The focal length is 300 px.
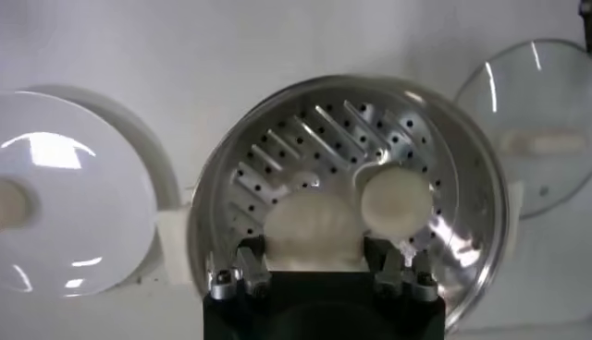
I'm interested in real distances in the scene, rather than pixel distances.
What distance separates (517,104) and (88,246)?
28.18 inches

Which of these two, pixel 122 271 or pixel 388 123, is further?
pixel 122 271

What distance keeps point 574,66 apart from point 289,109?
1.550 ft

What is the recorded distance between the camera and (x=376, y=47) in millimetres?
440

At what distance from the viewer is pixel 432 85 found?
1.507 ft

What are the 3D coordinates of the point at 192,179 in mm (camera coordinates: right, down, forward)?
(-165, 13, 469)

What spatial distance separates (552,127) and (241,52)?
504 mm

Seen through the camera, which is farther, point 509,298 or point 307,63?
point 509,298

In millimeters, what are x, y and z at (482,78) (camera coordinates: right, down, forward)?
(279, -141, 458)

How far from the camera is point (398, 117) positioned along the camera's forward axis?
32.2cm

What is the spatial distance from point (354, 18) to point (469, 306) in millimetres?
386

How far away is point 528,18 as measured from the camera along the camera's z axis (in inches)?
17.48

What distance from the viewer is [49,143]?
43.2 centimetres

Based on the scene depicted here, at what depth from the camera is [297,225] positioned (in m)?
0.227

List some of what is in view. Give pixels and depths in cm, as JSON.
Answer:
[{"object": "baozi", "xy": [312, 229], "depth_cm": 22.6}]

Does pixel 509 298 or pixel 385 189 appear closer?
pixel 385 189

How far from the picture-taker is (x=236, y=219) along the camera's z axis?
342 millimetres

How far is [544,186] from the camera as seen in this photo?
1.680 feet
